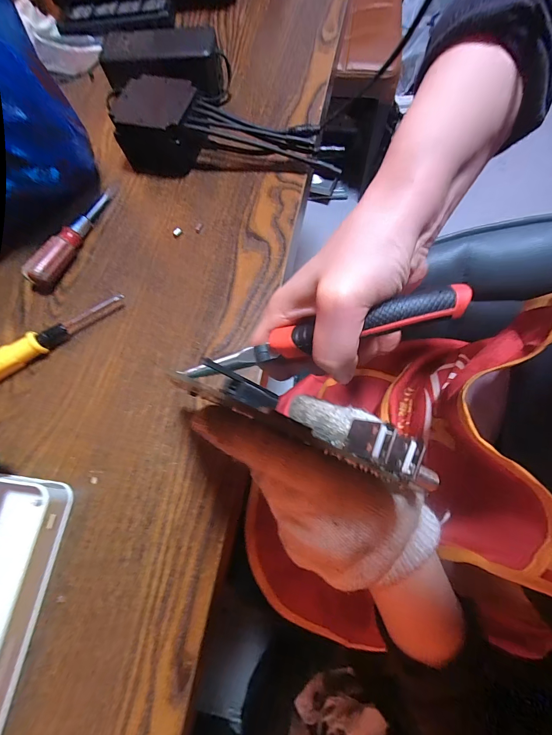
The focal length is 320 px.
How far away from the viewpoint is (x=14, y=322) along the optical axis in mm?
310

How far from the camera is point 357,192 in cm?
116.2

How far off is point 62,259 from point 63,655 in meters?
0.320

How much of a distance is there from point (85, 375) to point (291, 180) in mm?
283

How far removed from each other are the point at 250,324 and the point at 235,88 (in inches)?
12.68

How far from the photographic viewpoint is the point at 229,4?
1.561ft

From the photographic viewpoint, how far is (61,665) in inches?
8.40

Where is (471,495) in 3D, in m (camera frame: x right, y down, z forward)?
(0.138, 0.090, 0.221)

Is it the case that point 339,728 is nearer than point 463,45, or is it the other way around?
point 463,45

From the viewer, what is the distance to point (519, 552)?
6.92 inches

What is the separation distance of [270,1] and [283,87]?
171 millimetres

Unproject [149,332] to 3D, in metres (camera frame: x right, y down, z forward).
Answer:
(-0.115, -0.032, 0.295)

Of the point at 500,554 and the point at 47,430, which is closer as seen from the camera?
the point at 500,554

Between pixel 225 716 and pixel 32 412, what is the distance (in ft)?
2.910

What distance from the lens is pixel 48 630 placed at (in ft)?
0.727

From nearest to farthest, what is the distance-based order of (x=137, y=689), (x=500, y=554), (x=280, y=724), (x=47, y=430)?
1. (x=500, y=554)
2. (x=137, y=689)
3. (x=47, y=430)
4. (x=280, y=724)

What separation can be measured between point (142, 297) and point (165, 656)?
0.280m

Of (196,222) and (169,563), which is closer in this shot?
(169,563)

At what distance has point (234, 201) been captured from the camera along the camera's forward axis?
34.3 cm

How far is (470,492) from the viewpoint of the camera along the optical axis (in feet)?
0.733

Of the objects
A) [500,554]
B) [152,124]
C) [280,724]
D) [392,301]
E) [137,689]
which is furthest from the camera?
[280,724]

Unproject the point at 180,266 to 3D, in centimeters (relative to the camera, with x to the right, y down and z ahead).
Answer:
(-9.3, -9.9, 31.8)

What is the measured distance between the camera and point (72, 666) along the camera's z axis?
21.2 centimetres
